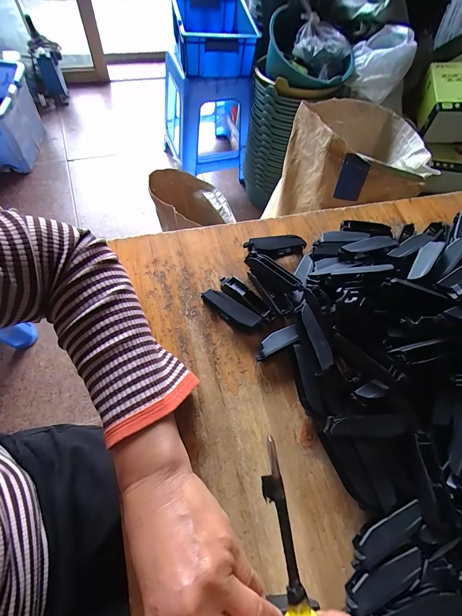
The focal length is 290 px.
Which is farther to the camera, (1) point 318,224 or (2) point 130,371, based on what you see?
(1) point 318,224

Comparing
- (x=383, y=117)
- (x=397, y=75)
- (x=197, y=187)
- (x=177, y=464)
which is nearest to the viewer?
(x=177, y=464)

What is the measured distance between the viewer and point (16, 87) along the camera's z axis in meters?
1.171

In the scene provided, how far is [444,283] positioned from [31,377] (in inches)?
44.86

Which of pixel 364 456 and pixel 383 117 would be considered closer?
pixel 364 456

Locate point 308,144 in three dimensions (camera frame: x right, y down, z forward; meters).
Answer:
(0.173, -0.364, 0.635)

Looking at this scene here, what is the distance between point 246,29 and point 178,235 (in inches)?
53.76

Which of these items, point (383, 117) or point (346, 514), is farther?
point (383, 117)

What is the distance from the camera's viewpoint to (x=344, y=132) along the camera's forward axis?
0.805 meters

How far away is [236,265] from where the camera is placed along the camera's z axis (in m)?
0.341

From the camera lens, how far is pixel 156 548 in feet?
0.576

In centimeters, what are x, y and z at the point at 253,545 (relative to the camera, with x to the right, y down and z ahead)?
(1.9, 19.4, 23.3)

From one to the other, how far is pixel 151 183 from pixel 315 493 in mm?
686

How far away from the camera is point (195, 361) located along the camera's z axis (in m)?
0.288

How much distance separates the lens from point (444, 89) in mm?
961

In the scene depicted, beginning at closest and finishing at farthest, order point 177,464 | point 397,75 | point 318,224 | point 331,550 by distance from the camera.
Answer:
point 177,464 < point 331,550 < point 318,224 < point 397,75

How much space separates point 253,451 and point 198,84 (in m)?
1.270

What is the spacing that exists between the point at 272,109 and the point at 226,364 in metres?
1.029

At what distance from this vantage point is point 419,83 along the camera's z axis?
3.701ft

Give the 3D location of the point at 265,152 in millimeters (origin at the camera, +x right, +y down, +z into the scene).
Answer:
(135, -607, 1112)

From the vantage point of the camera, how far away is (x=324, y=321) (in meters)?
0.281

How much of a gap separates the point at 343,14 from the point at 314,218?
1145mm

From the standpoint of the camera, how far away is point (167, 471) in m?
0.202
